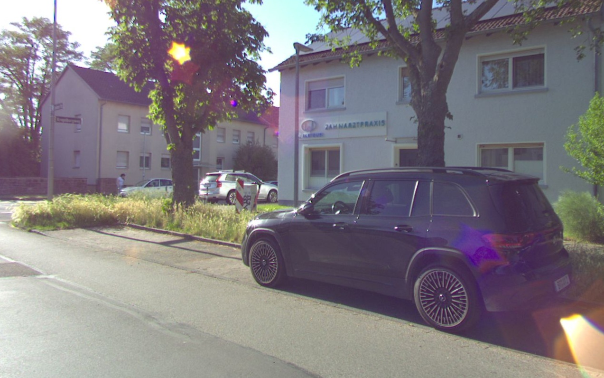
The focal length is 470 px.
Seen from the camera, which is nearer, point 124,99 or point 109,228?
point 109,228

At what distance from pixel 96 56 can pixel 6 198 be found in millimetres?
33191

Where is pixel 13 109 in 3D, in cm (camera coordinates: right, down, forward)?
(-2958, -795, 4952)

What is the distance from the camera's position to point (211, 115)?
14.4 m

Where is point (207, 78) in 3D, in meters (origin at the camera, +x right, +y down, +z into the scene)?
(-2.60, -2.98, 12.99)

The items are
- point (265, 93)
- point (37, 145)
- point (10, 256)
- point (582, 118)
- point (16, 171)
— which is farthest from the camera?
point (37, 145)

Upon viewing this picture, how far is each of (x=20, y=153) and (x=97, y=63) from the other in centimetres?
2204

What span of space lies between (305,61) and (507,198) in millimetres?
16163

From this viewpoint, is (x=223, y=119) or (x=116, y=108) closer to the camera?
(x=223, y=119)

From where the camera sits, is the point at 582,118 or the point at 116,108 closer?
the point at 582,118

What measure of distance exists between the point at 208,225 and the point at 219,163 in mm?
35629

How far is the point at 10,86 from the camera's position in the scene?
49.7m

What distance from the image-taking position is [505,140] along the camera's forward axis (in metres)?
15.0

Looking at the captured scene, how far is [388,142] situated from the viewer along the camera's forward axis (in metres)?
17.7

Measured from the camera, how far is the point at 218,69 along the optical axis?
37.2 feet

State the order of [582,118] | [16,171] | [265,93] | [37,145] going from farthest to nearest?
[37,145] > [16,171] > [265,93] > [582,118]

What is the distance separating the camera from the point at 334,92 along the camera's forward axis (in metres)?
19.9

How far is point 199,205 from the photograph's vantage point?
42.9 feet

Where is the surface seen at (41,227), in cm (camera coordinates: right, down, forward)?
(-715, 101, 1338)

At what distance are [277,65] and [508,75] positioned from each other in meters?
10.5

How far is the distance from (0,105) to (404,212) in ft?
160

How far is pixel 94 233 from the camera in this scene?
1279cm

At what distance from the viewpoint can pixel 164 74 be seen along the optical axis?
12.9 meters
